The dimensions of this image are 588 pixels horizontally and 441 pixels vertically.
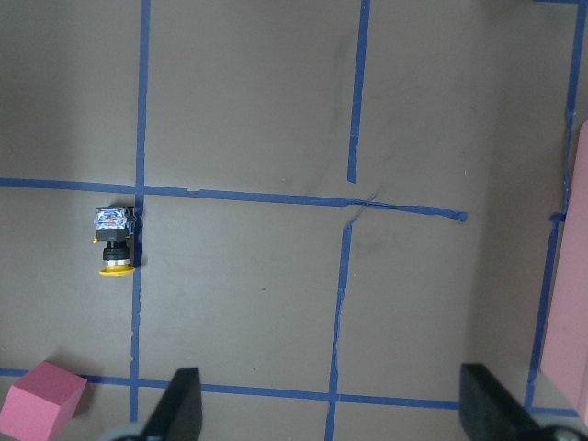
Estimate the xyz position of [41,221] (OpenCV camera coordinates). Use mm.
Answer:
(-299, 0, 503)

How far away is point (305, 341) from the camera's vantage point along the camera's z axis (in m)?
0.509

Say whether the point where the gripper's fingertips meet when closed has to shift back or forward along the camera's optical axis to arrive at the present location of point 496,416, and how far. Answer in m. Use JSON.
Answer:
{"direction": "back", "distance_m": 0.043}

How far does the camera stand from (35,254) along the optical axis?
0.508m

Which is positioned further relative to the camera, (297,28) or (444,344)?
(444,344)

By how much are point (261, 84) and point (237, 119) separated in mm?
47

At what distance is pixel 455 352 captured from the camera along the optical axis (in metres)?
0.505

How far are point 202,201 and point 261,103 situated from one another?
131 millimetres

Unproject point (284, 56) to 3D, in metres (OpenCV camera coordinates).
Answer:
(-0.012, -0.184, 0.473)

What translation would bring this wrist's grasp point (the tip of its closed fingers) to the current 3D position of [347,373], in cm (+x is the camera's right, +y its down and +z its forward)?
(5.1, 12.4, 35.1)

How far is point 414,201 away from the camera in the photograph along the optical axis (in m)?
0.487

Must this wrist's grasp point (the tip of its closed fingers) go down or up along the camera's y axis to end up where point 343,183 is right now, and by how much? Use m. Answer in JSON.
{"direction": "up", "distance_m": 0.102}

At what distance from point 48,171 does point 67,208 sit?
0.048 m

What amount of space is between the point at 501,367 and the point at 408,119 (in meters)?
0.313

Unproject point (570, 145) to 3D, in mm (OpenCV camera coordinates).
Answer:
(308, -86, 476)

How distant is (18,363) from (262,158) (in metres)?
0.393

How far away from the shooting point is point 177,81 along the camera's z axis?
0.480m

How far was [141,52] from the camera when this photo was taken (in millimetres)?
477

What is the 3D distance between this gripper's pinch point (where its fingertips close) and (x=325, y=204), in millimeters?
340

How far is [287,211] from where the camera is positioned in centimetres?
49.3

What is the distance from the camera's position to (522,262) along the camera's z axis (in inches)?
19.36

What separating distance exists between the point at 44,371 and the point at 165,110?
1.117 ft

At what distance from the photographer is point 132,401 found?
524 millimetres

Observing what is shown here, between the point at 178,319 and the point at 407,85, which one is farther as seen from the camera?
the point at 178,319
